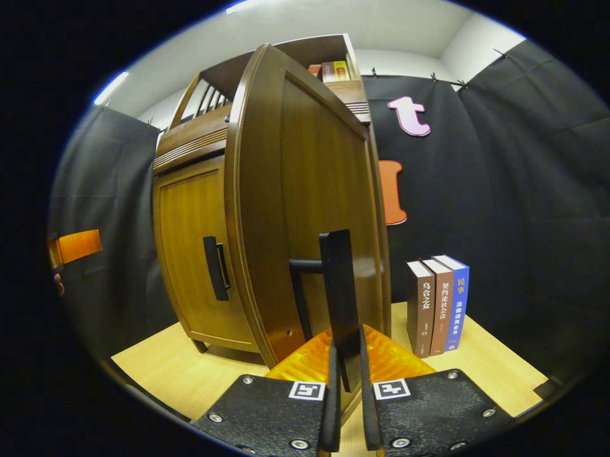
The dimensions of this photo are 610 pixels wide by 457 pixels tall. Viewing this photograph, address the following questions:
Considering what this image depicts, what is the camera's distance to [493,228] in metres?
0.687

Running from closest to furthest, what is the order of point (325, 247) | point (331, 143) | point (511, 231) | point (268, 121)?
point (325, 247)
point (268, 121)
point (331, 143)
point (511, 231)

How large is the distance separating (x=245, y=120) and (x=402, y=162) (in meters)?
0.873

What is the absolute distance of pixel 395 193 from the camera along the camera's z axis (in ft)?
2.667

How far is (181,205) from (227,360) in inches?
20.78

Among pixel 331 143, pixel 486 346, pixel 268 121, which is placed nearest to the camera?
pixel 268 121

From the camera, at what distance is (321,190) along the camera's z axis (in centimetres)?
20.6

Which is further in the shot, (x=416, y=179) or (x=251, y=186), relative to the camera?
(x=416, y=179)

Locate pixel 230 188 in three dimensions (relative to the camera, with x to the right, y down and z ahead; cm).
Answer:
(-4.8, -2.8, 12.2)

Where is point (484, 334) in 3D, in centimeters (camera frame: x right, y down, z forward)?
(51.4, 36.8, 34.3)

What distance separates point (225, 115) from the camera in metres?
0.412

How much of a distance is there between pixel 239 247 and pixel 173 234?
1.489ft

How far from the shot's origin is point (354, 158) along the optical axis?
29.3 cm

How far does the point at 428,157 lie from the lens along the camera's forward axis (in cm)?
77.3

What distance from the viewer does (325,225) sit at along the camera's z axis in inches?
8.11

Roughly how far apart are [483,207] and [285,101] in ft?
3.387

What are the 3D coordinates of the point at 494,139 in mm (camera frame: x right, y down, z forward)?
(945, -559, 609)

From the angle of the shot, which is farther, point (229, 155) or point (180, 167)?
point (180, 167)

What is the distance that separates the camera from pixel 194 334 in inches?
18.76

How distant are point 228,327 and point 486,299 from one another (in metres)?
1.184

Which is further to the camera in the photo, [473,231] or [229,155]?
[473,231]

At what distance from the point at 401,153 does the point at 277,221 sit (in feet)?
2.909

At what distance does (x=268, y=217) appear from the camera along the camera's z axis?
143mm
